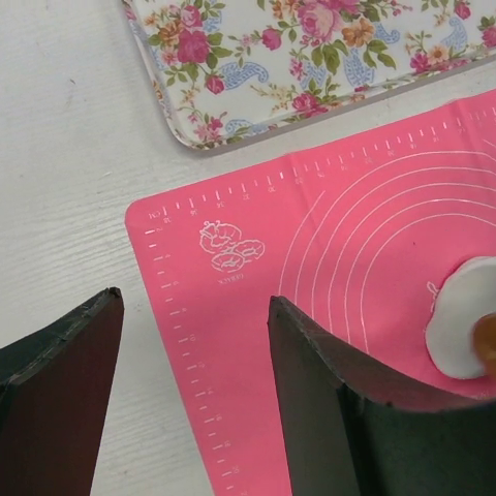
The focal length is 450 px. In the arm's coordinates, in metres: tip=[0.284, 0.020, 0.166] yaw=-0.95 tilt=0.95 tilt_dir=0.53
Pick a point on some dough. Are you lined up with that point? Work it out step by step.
Dough: at (479, 291)
Where the gripper would land if lowered straight down: (174, 291)
Gap right in the picture ≈ 0.227 m
Gap up in the picture ≈ 0.001 m
Picture right, in the arm's axes = (cos(yaw), sin(yaw)) = (cos(-0.95), sin(-0.95)) = (0.582, -0.813)
Picture up, in the arm's axes = (-sin(yaw), cos(yaw)) = (0.813, 0.582)
Move = gap right × picture right + gap up × picture up = 0.227 × (0.582, -0.813) + 0.001 × (0.813, 0.582) = (0.133, -0.184) m
Goal = tip + move = (0.284, 0.020) + (0.133, -0.184) = (0.417, -0.164) m
Length of the move = √(0.133² + (-0.184)²) = 0.227 m
Lined up (within 0.02 m)? 0.227 ≥ 0.02, so no
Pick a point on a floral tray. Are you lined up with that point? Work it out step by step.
Floral tray: at (257, 62)
Where the gripper would land if lowered straight down: (174, 291)
Gap right in the picture ≈ 0.057 m
Gap up in the picture ≈ 0.164 m
Picture right, in the arm's axes = (cos(yaw), sin(yaw)) = (cos(-0.95), sin(-0.95)) = (0.582, -0.813)
Picture up, in the arm's axes = (-sin(yaw), cos(yaw)) = (0.813, 0.582)
Move = gap right × picture right + gap up × picture up = 0.057 × (0.582, -0.813) + 0.164 × (0.813, 0.582) = (0.167, 0.049) m
Goal = tip + move = (0.284, 0.020) + (0.167, 0.049) = (0.451, 0.069) m
Length of the move = √(0.167² + 0.049²) = 0.174 m
Lined up (within 0.02 m)? 0.174 ≥ 0.02, so no
